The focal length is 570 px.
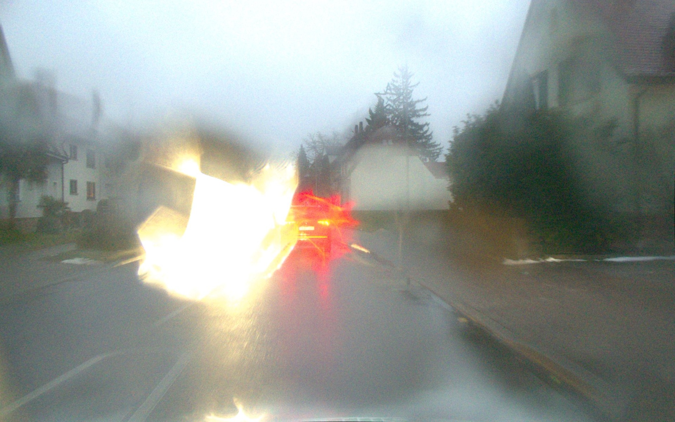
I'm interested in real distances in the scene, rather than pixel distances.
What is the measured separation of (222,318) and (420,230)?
643 inches

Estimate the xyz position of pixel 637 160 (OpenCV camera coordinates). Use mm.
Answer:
(8754, -1318, 16869)

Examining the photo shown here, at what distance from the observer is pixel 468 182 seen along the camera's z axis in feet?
61.9

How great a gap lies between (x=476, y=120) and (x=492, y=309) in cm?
895

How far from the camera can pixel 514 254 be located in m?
14.6

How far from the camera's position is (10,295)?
432 inches

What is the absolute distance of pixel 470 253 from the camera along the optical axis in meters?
17.4

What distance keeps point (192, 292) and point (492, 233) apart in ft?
27.0

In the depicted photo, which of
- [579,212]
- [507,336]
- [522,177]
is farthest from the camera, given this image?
[522,177]

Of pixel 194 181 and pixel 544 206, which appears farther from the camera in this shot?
pixel 194 181

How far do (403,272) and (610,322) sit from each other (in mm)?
7241

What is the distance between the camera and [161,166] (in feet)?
105

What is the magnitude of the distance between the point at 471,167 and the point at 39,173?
17787 millimetres

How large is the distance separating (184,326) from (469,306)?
14.1 feet

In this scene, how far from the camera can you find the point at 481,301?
9.37m

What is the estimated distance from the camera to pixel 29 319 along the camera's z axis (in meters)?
8.85

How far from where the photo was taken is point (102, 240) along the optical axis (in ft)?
66.8

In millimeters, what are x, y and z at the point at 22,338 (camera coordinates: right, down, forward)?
(-4132, 1607, 7315)

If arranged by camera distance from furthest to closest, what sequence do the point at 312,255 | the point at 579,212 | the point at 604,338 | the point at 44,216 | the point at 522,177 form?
the point at 44,216 → the point at 312,255 → the point at 522,177 → the point at 579,212 → the point at 604,338

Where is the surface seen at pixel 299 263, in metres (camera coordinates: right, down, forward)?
(-1.46, 1.80, 19.09)

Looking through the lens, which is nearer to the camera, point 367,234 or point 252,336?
point 252,336

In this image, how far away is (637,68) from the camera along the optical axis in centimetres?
1677

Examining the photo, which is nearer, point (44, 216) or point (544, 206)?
point (544, 206)
